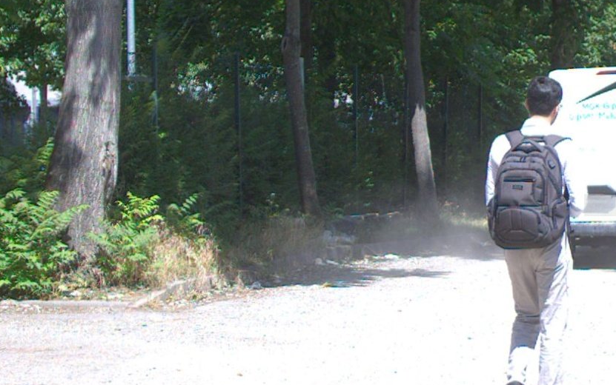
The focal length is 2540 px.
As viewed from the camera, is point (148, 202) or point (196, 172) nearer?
point (148, 202)

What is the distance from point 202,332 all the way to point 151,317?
131 centimetres

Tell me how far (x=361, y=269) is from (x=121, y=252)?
14.7 ft

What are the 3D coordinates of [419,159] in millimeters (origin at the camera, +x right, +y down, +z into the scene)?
(1526, -449, 34696)

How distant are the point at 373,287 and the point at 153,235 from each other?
89.7 inches

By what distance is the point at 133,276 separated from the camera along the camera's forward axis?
69.5 ft

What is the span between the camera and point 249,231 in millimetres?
25093

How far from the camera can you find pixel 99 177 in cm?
2133

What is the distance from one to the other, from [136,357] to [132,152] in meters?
4.71

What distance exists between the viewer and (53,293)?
68.5ft

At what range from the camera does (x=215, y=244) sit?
2245 centimetres

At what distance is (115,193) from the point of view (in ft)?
70.1

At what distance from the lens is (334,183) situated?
27607 mm

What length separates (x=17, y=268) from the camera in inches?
826

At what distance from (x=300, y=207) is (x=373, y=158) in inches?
146

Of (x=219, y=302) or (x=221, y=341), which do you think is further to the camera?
(x=219, y=302)

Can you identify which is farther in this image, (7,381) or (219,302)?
(219,302)

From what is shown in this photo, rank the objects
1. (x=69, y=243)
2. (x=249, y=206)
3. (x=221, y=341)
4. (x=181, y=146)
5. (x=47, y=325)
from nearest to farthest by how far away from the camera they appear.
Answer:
(x=221, y=341), (x=47, y=325), (x=69, y=243), (x=181, y=146), (x=249, y=206)

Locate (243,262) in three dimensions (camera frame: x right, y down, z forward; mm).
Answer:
(-586, 634, 23070)

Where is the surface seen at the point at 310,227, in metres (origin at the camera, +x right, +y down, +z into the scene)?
(0.03, 0.36, 25.60)

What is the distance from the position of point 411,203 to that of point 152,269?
527 inches

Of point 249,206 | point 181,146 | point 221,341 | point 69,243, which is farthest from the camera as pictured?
point 249,206

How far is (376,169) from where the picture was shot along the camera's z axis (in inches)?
1251
